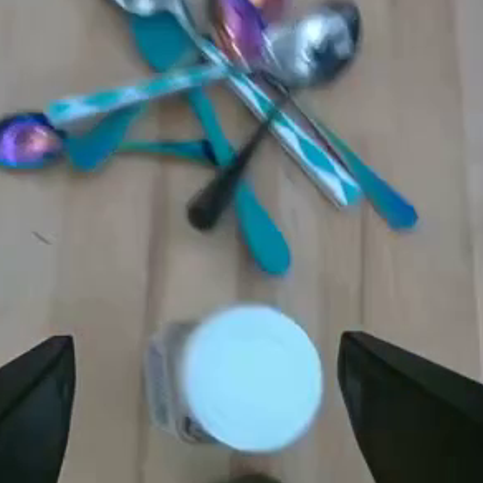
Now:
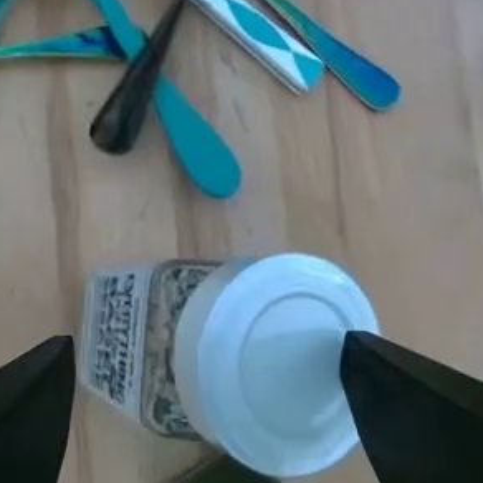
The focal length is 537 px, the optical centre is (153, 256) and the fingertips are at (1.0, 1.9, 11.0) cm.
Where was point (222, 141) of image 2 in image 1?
[280, 234]
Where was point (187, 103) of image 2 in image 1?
[257, 202]
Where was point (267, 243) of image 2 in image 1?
[303, 315]
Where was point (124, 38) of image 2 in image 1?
[218, 150]
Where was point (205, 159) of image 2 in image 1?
[266, 245]
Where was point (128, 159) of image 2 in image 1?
[209, 236]
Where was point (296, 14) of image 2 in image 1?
[346, 151]
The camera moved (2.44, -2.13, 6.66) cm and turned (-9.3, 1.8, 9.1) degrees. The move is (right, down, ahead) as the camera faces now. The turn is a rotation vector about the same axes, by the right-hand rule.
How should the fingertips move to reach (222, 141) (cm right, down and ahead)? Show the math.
Match in image 1: (280, 234)
Lens distortion: small
Without the rotation = (280, 234) rotated by (9.3, -1.8, -9.1) degrees = (253, 127)
Parallax in x = 253 - 222 = 31 px
Pixels from centre = 253 - 153 = 100 px
Depth = (focal length · move right - pixels from centre · move ahead) / parallax = (537 · 2.44 - 100 · 6.66) / 31 = (1310.28 - 666) / 31 = 644.28 / 31 = 20.8 cm
Right of the camera = (x - centre x) · depth / focal length = (222 - 153) · 20.8 / 537 = 2.7 cm
Down from the camera = (y - centre y) · depth / focal length = (141 - 256) · 20.8 / 537 = -4.5 cm
Offset = (right, down, depth) - fingertips = (2.7, -4.5, 20.8) - (1.0, 1.9, 11.0) = (1.7, -6.4, 9.8) cm
Between the fingers? no
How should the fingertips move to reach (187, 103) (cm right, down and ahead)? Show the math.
Match in image 1: (257, 202)
Lens distortion: small
Without the rotation = (257, 202) rotated by (9.3, -1.8, -9.1) degrees = (226, 97)
Parallax in x = 226 - 187 = 39 px
Pixels from centre = 226 - 153 = 73 px
Depth = (focal length · move right - pixels from centre · move ahead) / parallax = (537 · 2.44 - 73 · 6.66) / 39 = (1310.28 - 486.18) / 39 = 824.1 / 39 = 21.1 cm
Right of the camera = (x - centre x) · depth / focal length = (187 - 153) · 21.1 / 537 = 1.3 cm
Down from the camera = (y - centre y) · depth / focal length = (103 - 256) · 21.1 / 537 = -6.0 cm
Offset = (right, down, depth) - fingertips = (1.3, -6.0, 21.1) - (1.0, 1.9, 11.0) = (0.3, -7.9, 10.1) cm
Between the fingers? no
